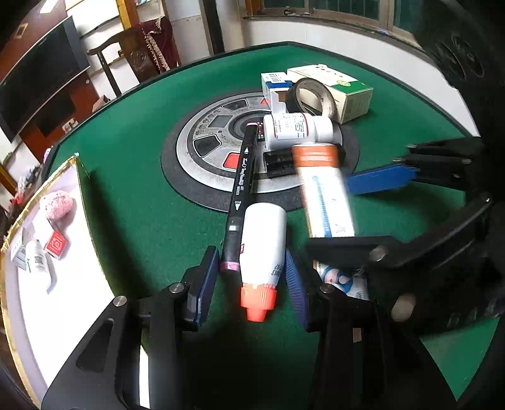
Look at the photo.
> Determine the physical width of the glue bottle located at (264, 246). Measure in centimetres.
2.5 cm
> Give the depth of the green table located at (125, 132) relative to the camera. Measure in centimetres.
26.0 cm
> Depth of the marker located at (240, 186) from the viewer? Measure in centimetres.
14.4 cm
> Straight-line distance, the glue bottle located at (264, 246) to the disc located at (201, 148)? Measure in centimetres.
14.1 cm
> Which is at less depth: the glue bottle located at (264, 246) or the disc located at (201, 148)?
the glue bottle
